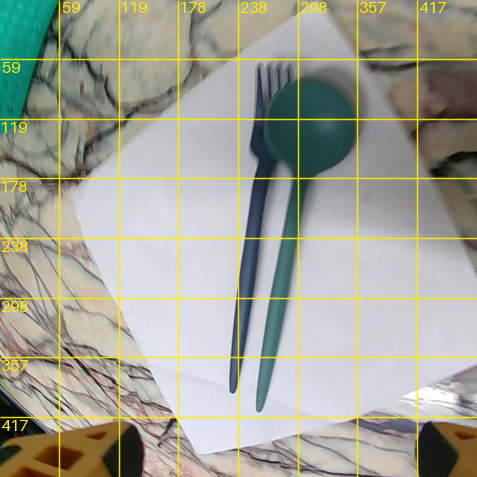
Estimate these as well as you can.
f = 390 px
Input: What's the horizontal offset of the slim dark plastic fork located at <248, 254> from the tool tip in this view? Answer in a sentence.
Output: Lining my fingers up with the slim dark plastic fork located at <248, 254> takes a sideways move of 0.8 inches left.
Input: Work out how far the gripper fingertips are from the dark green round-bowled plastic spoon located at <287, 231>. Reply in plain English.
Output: Straight-line range from the fingertips to the dark green round-bowled plastic spoon located at <287, 231>: 4.1 inches.
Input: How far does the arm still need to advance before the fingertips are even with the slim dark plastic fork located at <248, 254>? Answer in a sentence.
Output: The along-axis distance from the fingertips to the slim dark plastic fork located at <248, 254> works out to 4.2 inches.
